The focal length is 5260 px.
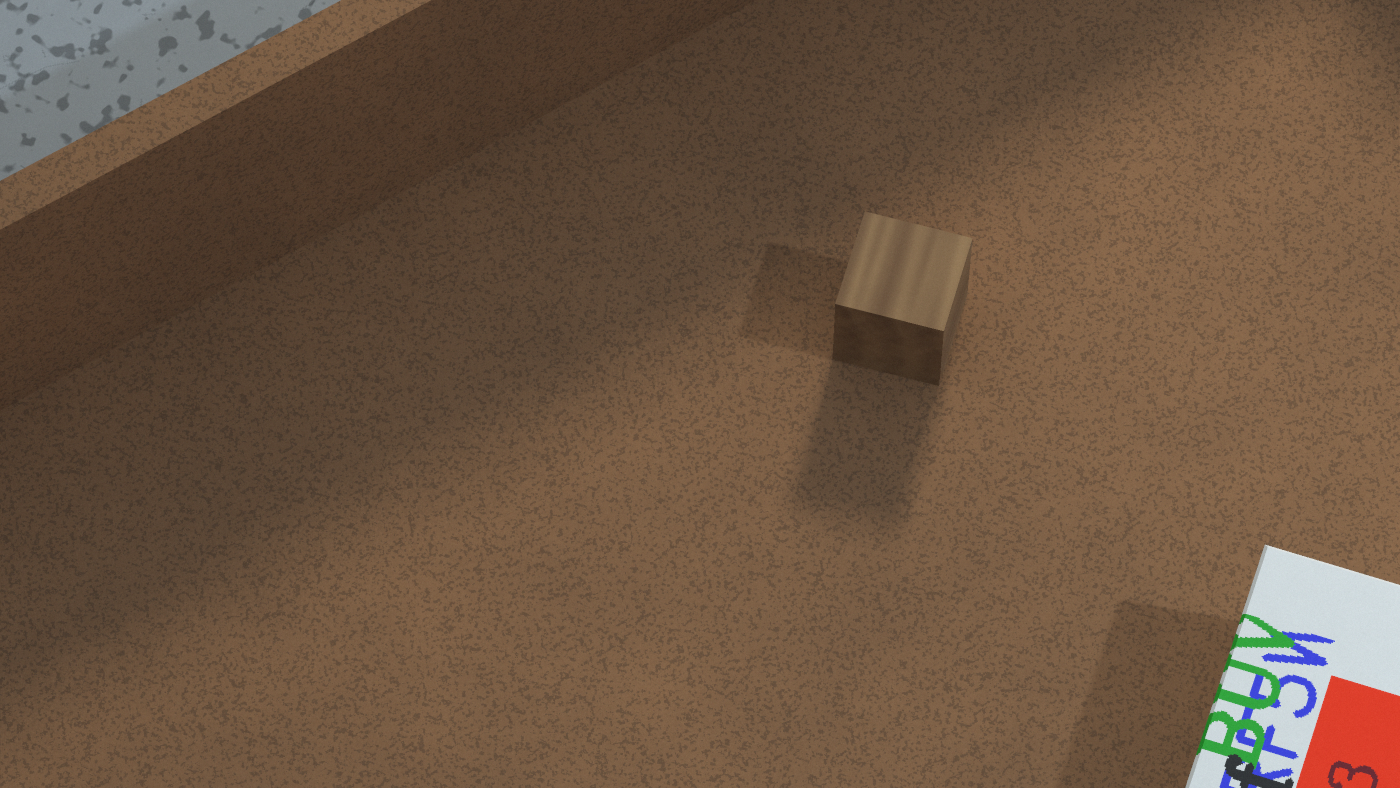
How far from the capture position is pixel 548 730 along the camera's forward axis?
116.3cm

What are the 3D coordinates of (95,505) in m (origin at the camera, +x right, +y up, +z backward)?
(-0.137, -0.025, -1.190)

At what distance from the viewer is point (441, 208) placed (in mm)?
1229

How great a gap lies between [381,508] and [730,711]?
94 mm

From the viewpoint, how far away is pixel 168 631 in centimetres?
117.5

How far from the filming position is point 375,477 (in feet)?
3.917

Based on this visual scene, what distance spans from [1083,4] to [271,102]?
0.209 m

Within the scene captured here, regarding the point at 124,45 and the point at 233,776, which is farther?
the point at 124,45

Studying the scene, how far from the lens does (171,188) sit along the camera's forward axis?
3.837 feet

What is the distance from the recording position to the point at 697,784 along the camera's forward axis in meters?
1.157

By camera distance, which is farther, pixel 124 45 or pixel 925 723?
pixel 124 45

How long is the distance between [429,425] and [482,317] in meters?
0.031

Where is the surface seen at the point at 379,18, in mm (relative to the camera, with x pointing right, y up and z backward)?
(-71, 83, -1168)

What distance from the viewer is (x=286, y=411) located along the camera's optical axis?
1202 millimetres

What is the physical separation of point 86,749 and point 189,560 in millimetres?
51

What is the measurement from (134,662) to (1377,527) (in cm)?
28.1

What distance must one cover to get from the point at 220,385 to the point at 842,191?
15.2 cm

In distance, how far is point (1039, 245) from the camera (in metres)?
1.224

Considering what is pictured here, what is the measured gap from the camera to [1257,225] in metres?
1.227

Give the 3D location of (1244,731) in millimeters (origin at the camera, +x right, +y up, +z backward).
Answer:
(116, -72, -1120)
